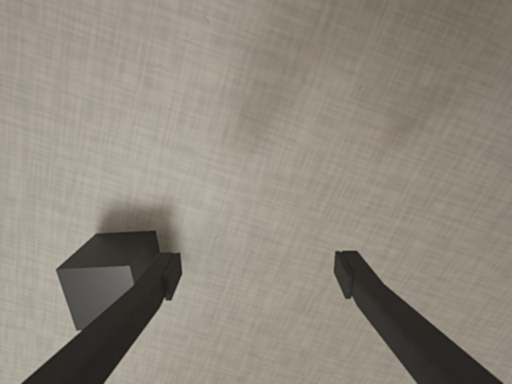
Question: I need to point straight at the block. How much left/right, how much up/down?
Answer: 8.7cm to the left, 2.7cm down

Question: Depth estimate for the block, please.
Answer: 17.3cm

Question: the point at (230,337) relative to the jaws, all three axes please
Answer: 2.1cm to the left, 11.6cm down, 8.2cm forward

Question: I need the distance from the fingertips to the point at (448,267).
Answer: 16.3cm

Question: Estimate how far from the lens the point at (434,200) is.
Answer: 20.0cm

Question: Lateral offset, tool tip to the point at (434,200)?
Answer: 11.7cm to the right

